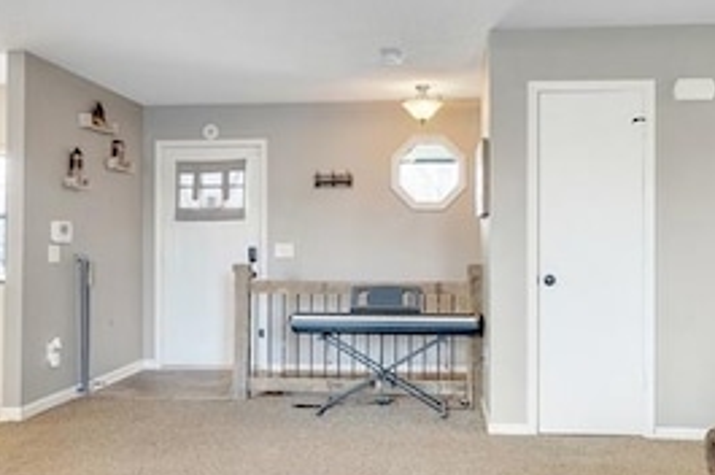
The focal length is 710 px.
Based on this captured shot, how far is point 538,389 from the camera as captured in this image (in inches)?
171

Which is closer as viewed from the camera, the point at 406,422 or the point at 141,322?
the point at 406,422

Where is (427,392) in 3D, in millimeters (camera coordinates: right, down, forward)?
(540, 1178, 5386)

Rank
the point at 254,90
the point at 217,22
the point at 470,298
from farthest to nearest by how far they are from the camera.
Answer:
the point at 254,90
the point at 470,298
the point at 217,22

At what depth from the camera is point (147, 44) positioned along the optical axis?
15.4ft

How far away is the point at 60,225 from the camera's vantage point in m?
5.34

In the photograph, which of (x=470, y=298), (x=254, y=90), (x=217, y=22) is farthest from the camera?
(x=254, y=90)

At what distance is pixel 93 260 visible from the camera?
585cm

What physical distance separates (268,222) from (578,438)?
355 centimetres

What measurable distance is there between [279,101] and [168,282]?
1997mm

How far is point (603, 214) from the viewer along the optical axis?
430 cm

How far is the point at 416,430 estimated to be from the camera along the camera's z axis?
446 cm

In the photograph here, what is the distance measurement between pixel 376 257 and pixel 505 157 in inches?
97.3

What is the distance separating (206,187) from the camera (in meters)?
6.80

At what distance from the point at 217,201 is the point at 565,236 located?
3.59m

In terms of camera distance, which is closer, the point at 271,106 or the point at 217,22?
the point at 217,22

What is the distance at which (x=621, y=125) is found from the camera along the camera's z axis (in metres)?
4.31

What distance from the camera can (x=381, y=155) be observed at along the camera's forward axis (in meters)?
6.62

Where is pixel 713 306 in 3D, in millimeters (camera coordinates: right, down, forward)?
(2141, 414, 4227)

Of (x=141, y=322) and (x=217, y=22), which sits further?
(x=141, y=322)

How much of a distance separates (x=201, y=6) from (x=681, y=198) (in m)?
3.00

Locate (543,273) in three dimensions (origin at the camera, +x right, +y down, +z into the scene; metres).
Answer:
(1.14, 0.22, 4.32)

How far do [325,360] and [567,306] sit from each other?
7.24 ft
